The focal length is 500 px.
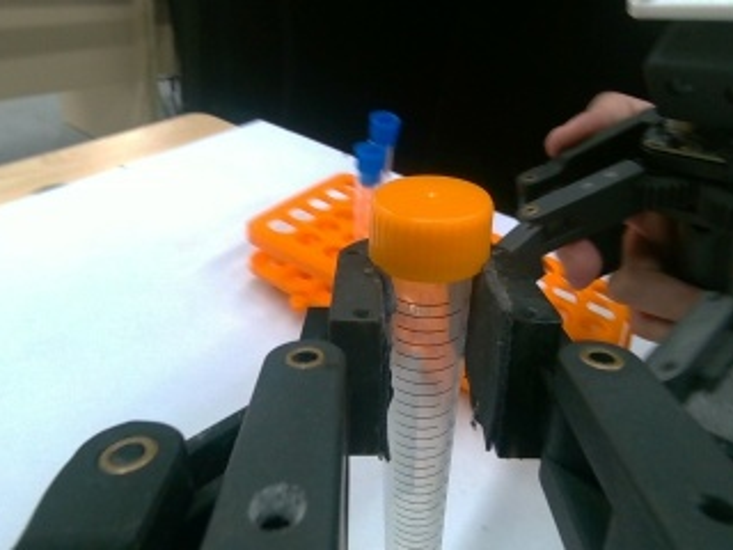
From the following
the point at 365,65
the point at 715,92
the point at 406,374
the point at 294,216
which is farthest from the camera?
the point at 365,65

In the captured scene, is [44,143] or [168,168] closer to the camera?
[168,168]

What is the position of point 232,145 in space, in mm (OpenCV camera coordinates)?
(-144, -139, 534)

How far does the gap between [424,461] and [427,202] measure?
61 mm

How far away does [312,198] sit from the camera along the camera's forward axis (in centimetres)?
36.9

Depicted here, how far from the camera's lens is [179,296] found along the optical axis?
33.4 cm

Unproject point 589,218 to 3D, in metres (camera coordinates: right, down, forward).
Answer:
(0.084, -0.021, 0.185)

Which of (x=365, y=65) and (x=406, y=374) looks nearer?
(x=406, y=374)

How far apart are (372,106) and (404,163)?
0.16 m

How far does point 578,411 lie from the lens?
0.216 ft

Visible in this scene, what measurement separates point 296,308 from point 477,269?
241mm

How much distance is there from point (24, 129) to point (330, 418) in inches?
93.79

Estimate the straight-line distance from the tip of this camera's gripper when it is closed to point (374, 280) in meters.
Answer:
0.02

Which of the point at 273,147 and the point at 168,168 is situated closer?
the point at 168,168

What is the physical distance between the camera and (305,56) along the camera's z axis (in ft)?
4.23

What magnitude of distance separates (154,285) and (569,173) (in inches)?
10.62

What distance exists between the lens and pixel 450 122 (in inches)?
43.24

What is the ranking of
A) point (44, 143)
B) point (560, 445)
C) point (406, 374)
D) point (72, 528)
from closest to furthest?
point (72, 528) < point (560, 445) < point (406, 374) < point (44, 143)

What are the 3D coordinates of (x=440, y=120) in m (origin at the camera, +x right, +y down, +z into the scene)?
(0.166, -0.346, 1.110)

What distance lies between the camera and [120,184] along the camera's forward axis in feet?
1.43

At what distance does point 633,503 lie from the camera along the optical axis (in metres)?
0.05

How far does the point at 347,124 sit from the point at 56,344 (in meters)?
1.10

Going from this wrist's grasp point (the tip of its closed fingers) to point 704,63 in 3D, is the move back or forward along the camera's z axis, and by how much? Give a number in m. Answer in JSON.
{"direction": "forward", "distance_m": 0.036}

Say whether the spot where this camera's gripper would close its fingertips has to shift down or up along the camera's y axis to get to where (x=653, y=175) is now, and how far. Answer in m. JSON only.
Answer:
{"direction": "up", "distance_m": 0.039}

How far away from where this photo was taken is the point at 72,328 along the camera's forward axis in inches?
11.65

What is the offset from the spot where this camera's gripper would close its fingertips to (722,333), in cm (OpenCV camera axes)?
(8.8, 1.4, 2.5)

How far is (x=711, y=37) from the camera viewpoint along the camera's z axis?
0.486 feet
